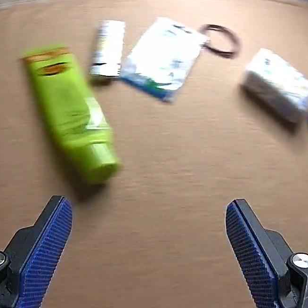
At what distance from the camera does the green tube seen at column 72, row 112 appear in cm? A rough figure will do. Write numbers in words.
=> Twenty-four centimetres.
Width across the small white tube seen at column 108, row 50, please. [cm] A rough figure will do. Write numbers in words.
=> Three centimetres.
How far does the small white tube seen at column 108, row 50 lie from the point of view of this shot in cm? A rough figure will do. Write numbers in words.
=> Twenty-eight centimetres.
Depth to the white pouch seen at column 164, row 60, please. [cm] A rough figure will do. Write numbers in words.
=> Twenty-nine centimetres.
